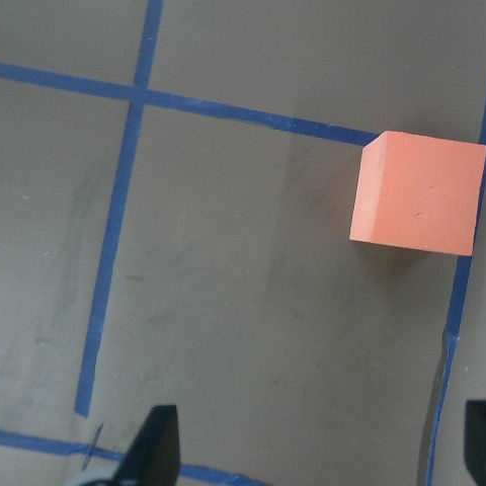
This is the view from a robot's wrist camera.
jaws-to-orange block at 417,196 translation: right by 6 cm, then up by 7 cm, then forward by 11 cm
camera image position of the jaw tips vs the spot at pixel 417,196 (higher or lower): lower
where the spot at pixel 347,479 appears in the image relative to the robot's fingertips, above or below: below
